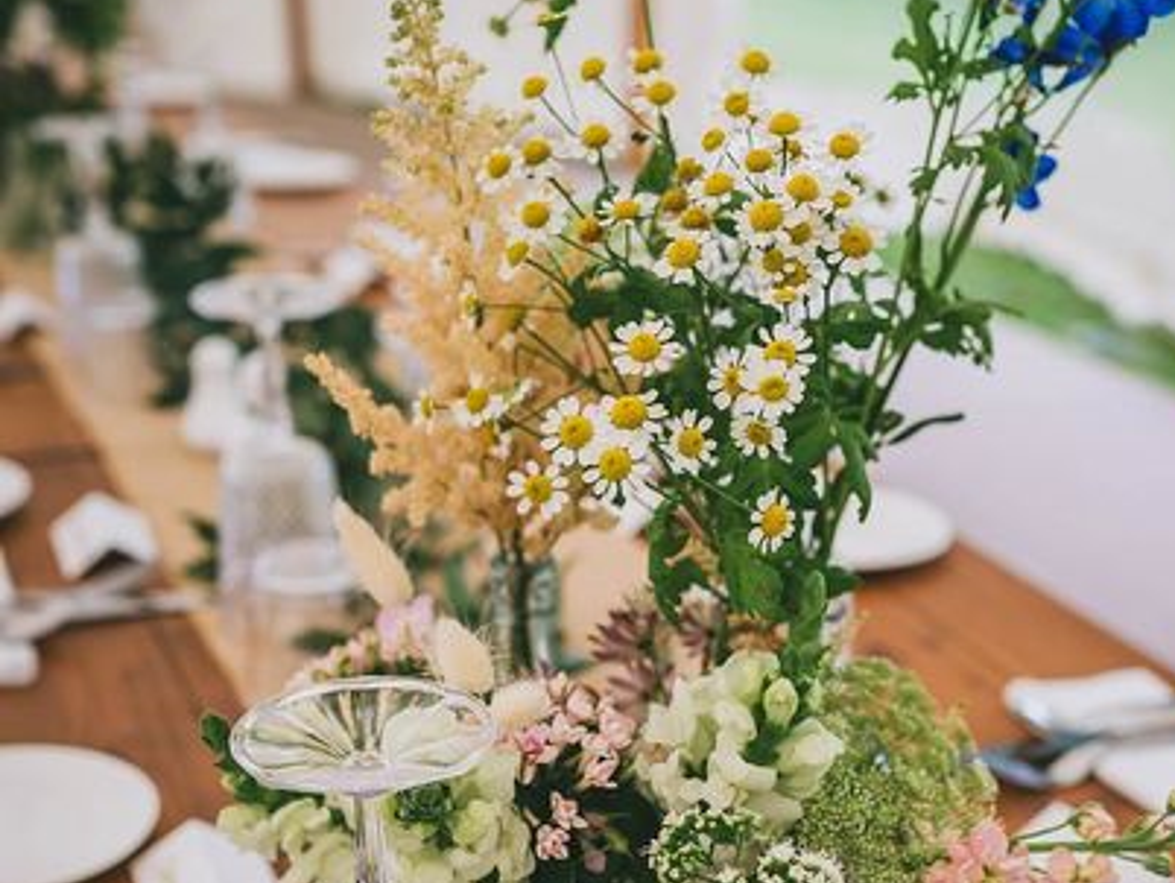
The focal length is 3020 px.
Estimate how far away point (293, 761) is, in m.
0.964
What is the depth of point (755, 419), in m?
1.022
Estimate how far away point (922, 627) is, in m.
1.688
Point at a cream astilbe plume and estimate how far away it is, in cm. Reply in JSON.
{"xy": [454, 290], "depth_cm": 114.5}
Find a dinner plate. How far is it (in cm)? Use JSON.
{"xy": [293, 168], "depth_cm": 302.4}
